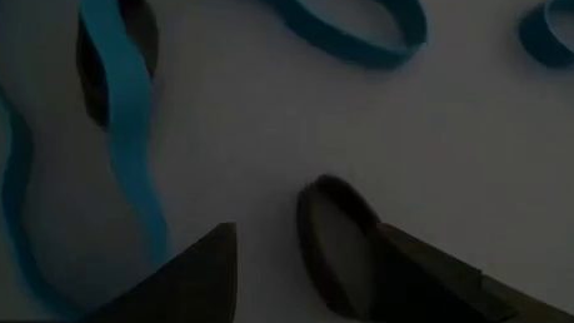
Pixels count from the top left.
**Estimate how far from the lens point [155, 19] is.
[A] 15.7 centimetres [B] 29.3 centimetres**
A

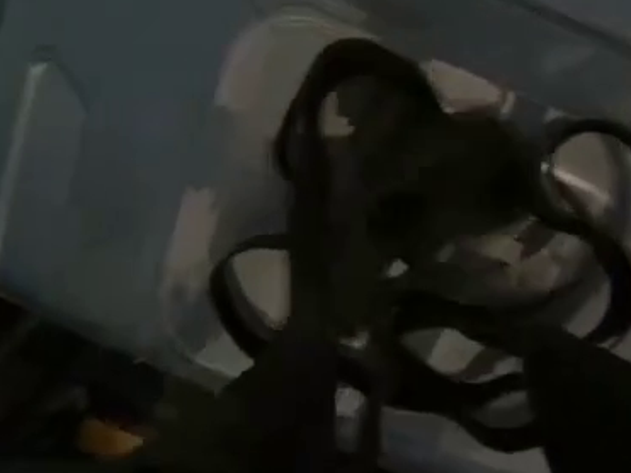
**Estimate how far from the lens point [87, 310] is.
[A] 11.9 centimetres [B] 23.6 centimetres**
B

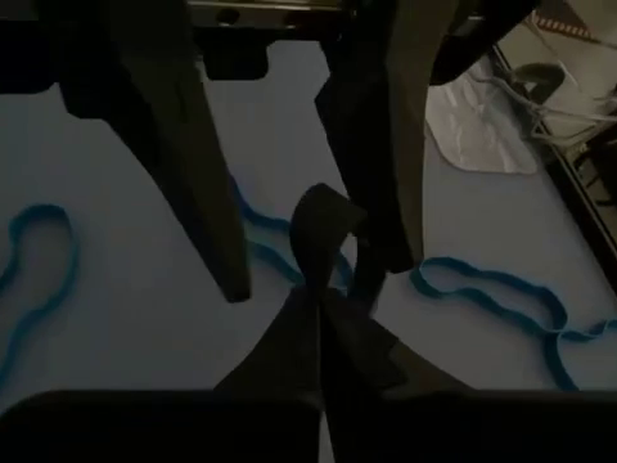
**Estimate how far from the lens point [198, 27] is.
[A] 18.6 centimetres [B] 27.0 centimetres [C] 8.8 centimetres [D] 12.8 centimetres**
D

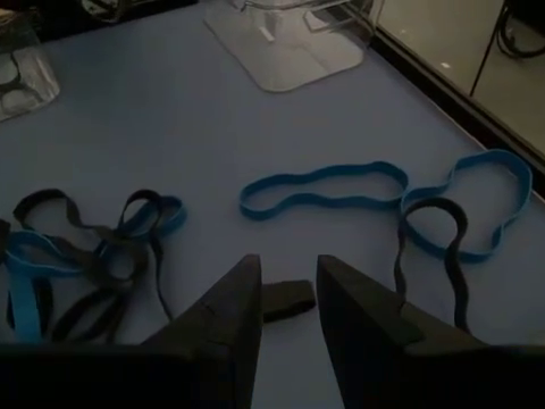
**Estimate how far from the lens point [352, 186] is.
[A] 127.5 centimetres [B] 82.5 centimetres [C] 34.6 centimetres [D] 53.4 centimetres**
C

